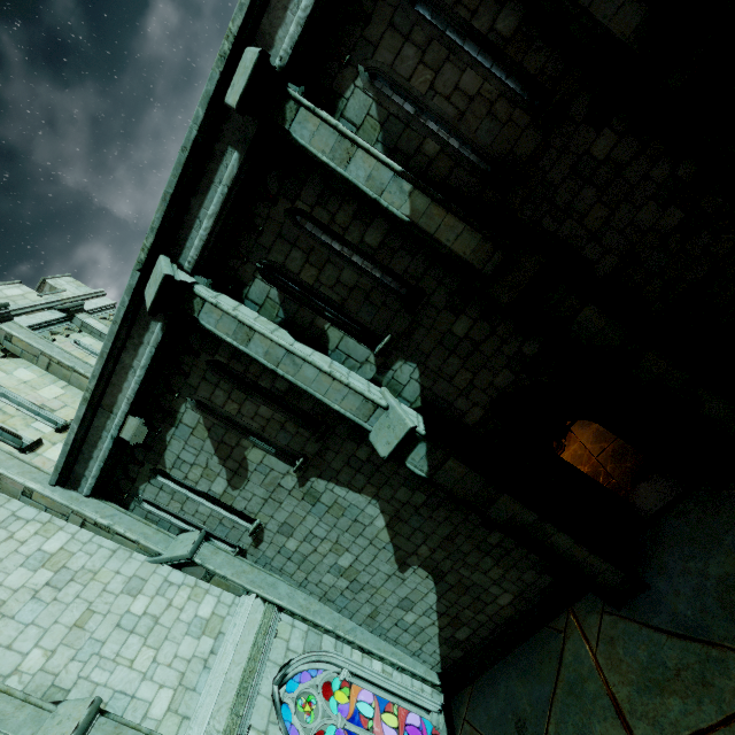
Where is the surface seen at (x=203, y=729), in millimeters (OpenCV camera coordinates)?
(-2644, 5854, 5938)

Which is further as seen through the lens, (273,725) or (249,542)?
(249,542)

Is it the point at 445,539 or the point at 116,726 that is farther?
the point at 445,539

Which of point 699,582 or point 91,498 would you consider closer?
point 699,582

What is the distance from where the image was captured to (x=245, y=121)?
532 centimetres

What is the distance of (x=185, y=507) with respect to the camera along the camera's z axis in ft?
26.9

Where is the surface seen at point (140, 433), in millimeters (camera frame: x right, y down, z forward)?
(-4532, 1320, 7344)

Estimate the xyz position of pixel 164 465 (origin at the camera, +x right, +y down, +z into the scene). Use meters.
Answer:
(-4.32, 2.09, 7.83)

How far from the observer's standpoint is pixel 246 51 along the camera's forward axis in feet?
16.0

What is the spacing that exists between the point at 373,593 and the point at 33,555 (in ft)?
22.5

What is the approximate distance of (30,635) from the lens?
6074 mm

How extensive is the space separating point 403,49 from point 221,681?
34.8 ft

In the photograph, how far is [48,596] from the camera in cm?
661

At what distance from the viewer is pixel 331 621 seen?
854 centimetres

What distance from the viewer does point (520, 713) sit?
285 inches

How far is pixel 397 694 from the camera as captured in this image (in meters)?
8.44

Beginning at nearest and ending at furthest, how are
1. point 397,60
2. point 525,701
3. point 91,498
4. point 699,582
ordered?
1. point 397,60
2. point 699,582
3. point 525,701
4. point 91,498

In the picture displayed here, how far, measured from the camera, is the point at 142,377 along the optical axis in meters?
6.84

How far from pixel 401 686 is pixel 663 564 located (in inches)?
247

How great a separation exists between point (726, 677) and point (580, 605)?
8.02ft

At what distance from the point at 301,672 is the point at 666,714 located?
6.44m

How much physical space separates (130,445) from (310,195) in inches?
244

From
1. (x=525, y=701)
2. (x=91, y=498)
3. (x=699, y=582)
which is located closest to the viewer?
(x=699, y=582)
